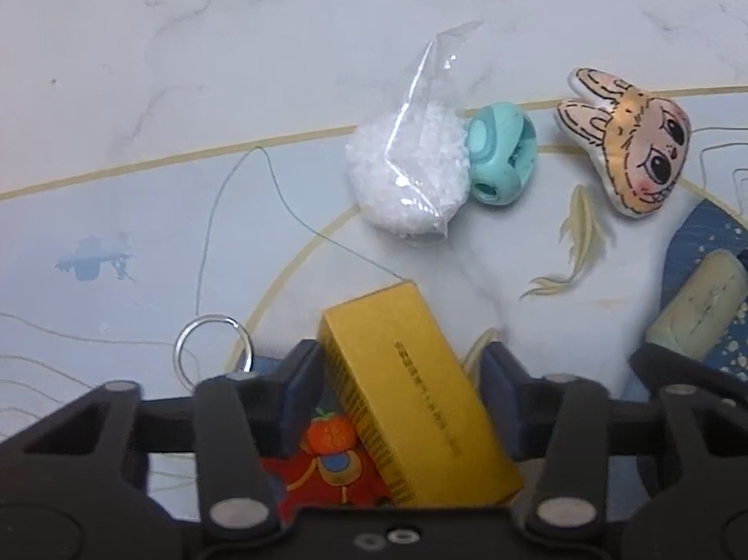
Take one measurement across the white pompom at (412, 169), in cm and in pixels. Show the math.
Real size ~ 3.9 cm
Edges: (350, 177), (468, 163)
Apparent size = sqrt((468 - 350)**2 + (177 - 163)**2) = 119 px
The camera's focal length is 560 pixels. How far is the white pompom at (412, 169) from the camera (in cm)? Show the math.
Distance from the camera = focal length * real size / apparent size = 560 * 3.9 / 119 = 18.4 cm
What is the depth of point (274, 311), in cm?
19.0
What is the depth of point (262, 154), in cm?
21.6
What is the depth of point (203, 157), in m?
0.216
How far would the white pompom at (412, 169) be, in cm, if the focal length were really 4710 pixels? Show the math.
Distance from the camera = focal length * real size / apparent size = 4710 * 3.9 / 119 = 154.4 cm
